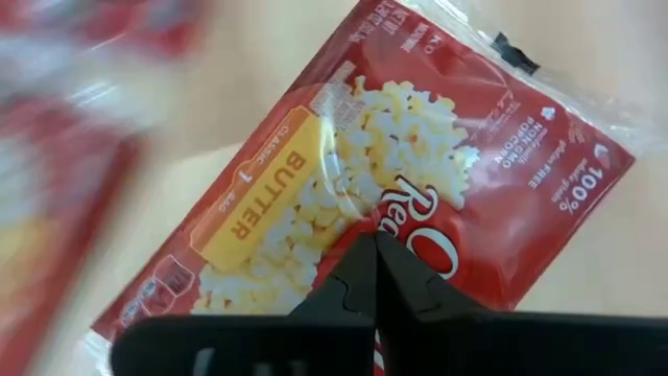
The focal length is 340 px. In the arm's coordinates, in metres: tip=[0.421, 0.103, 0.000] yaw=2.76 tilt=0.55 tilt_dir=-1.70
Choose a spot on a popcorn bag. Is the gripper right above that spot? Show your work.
Popcorn bag: pixel (397, 198)
Where the gripper would land: (369, 247)
Offset right in the image ≈ 0.009 m
Offset up in the image ≈ 0.014 m
Image right, in the arm's axes = (cos(yaw), sin(yaw)) = (cos(2.76), sin(2.76)) = (-0.928, 0.372)
Image up, in the arm's axes = (-sin(yaw), cos(yaw)) = (-0.372, -0.928)
Move = offset right × image right + offset up × image up = 0.009 × (-0.928, 0.372) + 0.014 × (-0.372, -0.928) = (-0.014, -0.010) m
Goal = tip + move = (0.421, 0.103) + (-0.014, -0.010) = (0.407, 0.093) m
Distance to move = √((-0.014)² + (-0.010)²) = 0.017 m
Lined up (within 0.02 m)? 0.017 < 0.02, so yes
